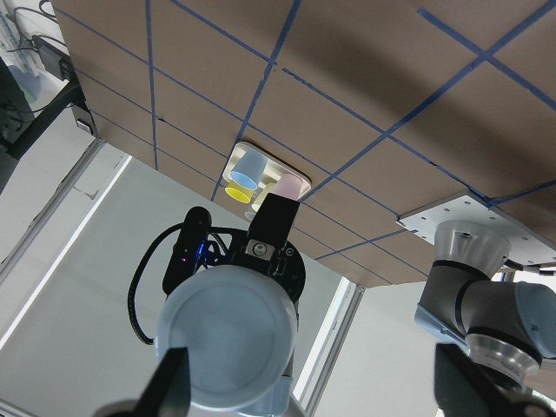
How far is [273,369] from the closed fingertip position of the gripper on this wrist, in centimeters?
4.4

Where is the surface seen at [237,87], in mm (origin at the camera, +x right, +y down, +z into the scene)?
(-84, -242, 805)

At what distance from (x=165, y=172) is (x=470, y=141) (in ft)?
3.735

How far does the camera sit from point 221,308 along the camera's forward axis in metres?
0.204

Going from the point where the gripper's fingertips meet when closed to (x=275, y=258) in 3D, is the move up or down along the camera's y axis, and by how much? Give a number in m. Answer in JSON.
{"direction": "up", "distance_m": 0.025}

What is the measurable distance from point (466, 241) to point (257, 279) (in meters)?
0.728

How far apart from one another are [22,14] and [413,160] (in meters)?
1.136

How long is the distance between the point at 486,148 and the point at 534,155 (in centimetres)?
6.8

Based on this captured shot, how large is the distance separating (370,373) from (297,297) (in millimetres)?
2238

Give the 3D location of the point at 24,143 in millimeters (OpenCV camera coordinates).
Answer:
(-762, -194, 1203)

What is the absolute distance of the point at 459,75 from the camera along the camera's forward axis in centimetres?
54.0

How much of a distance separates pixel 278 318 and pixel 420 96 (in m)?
0.508

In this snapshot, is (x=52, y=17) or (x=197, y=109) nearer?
(x=197, y=109)

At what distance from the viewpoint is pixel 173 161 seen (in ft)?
4.493

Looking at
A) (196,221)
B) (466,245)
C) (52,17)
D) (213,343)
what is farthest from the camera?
(52,17)

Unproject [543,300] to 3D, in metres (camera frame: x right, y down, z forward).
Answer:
(0.442, 0.154, 0.674)

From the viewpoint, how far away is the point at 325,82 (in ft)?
2.218

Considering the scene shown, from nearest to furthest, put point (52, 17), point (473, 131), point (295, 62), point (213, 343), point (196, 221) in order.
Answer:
point (213, 343), point (196, 221), point (473, 131), point (295, 62), point (52, 17)

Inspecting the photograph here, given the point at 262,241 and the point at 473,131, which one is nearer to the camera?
the point at 262,241

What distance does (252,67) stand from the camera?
73.0 cm

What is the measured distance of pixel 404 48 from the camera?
1.780ft

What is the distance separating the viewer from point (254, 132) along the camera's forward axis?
3.074 ft

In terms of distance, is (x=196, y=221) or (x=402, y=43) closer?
(x=196, y=221)

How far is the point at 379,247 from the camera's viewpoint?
1207 mm

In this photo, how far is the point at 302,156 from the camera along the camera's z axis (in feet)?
3.071

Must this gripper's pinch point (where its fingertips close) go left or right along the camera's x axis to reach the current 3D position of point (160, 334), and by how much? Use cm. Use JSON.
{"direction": "left", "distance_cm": 7.2}

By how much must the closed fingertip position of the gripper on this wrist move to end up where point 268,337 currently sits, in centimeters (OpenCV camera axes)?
(-1.8, 0.6, 4.0)
